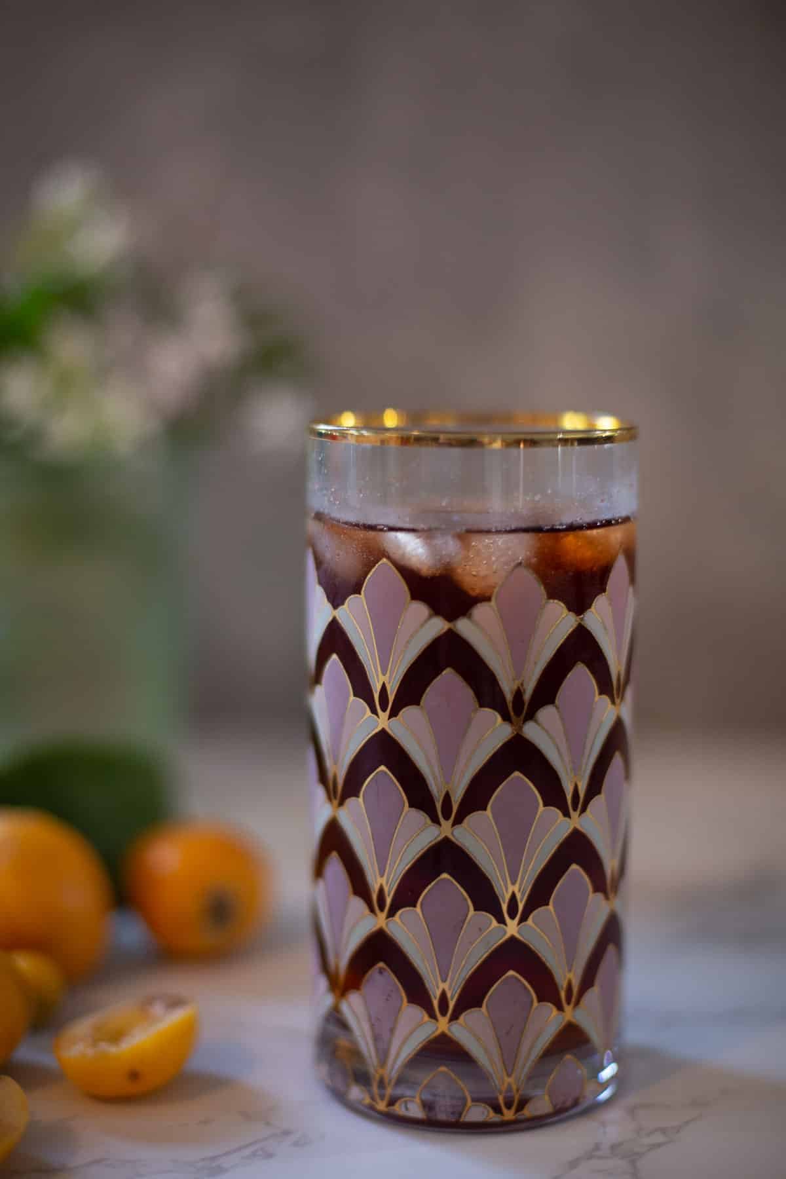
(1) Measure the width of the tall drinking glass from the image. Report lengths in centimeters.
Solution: approx. 6.3cm
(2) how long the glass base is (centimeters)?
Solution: approx. 6.0cm
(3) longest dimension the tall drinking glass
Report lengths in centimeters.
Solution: approx. 14.2cm
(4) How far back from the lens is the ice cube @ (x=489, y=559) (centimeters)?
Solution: approx. 37.0cm
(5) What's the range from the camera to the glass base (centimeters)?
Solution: approx. 38.6cm
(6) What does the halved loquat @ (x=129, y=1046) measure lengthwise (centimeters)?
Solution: approx. 3.0cm
